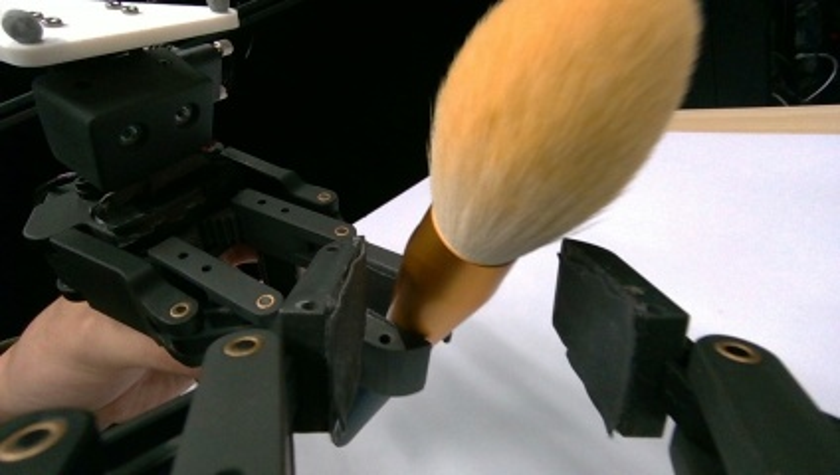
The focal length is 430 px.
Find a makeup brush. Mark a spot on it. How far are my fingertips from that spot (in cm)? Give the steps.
Where the fingertips would meet: pixel (453, 262), depth ≈ 11.2 cm
Makeup brush: pixel (563, 88), depth ≈ 5.9 cm
Ahead = object depth - fingertip depth = 5.9 - 11.2 = -5.3 cm
Right of the fingertips ≈ 1.1 cm
Down from the fingertips ≈ -2.7 cm
Total distance = √(ahead² + right² + down²) = √((-5.3)² + 1.1² + (-2.7)²) = 6.0 cm
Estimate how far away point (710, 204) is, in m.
0.302
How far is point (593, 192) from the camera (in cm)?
6.9
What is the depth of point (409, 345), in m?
0.111
